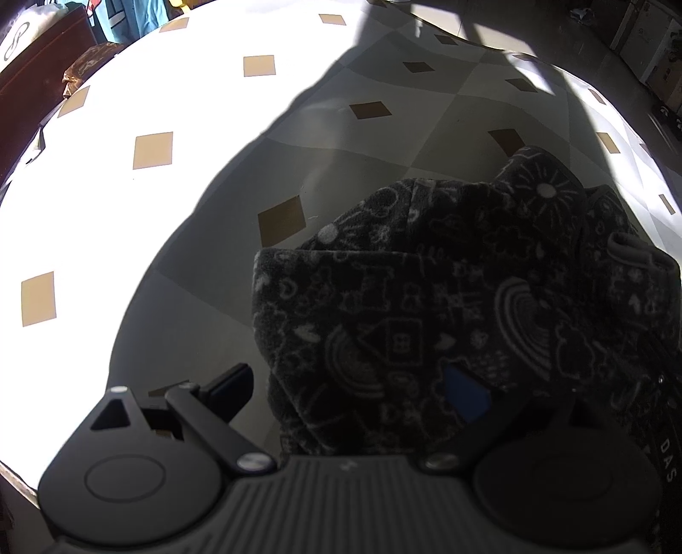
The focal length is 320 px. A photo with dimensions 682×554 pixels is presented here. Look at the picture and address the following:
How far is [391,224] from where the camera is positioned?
199mm

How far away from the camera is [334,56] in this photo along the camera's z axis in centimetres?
34.4

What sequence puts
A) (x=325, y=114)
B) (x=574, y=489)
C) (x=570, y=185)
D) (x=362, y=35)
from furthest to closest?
(x=362, y=35) > (x=325, y=114) > (x=570, y=185) > (x=574, y=489)

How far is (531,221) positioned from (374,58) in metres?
0.351

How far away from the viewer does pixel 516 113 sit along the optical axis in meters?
0.288

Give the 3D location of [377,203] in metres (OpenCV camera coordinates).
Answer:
(0.020, -0.063, 0.211)

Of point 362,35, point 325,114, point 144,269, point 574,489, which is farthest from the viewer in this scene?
point 362,35

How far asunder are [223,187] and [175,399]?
0.232m

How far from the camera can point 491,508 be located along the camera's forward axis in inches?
1.75

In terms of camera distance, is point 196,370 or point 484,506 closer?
point 484,506

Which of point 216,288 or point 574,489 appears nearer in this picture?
point 574,489

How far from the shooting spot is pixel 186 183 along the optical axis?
0.828 ft

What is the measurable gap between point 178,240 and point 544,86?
52.3 centimetres

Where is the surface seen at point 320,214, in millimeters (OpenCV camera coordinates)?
(-23, -65, 249)

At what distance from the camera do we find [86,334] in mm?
193

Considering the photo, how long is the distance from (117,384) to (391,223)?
0.240m

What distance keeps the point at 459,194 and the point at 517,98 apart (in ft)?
0.855

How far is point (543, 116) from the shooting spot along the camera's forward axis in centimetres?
29.7

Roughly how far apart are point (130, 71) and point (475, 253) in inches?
16.29

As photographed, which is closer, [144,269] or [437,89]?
[144,269]

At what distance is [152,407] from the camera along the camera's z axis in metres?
0.082

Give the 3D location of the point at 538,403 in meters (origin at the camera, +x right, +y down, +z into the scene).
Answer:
(0.058, 0.033, 0.081)

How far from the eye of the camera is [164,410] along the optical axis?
83mm
